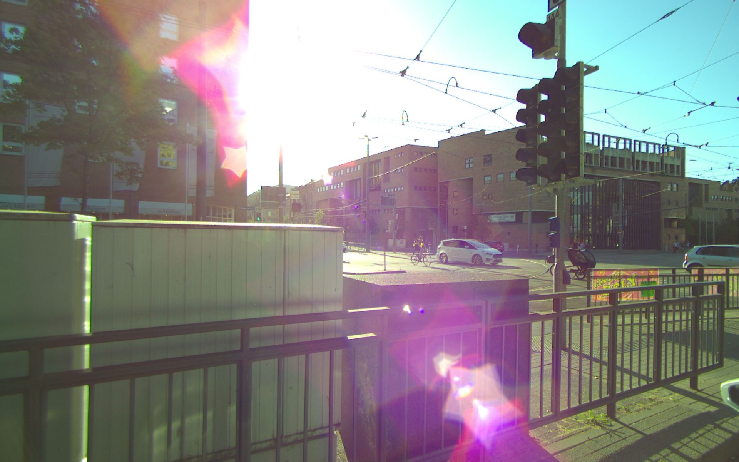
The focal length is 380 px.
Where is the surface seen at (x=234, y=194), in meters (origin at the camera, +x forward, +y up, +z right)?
(27.28, 2.70, -9.93)

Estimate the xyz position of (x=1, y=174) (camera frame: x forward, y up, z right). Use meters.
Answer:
(21.23, 3.20, -20.78)

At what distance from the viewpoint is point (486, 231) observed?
2413 inches

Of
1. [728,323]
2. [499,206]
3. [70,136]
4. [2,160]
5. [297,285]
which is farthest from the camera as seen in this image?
[499,206]

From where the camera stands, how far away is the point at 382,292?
35.9ft

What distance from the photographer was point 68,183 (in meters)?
22.7

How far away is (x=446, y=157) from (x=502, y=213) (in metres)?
16.7

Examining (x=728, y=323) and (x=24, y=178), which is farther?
(x=24, y=178)

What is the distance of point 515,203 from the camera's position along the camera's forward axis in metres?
64.0

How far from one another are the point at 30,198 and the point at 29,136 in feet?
42.6

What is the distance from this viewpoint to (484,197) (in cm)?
6881

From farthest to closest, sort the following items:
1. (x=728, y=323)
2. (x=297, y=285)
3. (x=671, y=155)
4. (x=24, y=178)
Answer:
(x=671, y=155) → (x=24, y=178) → (x=297, y=285) → (x=728, y=323)

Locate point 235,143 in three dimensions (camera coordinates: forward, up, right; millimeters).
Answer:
(27340, 6258, -9845)

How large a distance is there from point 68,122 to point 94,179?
47.1 ft

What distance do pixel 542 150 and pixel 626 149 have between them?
265ft

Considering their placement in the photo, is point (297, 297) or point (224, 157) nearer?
point (297, 297)

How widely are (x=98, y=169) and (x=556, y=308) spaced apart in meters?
26.3

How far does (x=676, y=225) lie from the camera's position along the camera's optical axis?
76502 mm

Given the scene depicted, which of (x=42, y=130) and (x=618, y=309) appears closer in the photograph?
(x=618, y=309)

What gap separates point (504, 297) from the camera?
9959 mm

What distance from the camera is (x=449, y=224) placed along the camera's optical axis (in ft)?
246

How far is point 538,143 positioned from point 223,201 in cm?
2548

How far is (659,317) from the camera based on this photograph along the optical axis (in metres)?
7.24
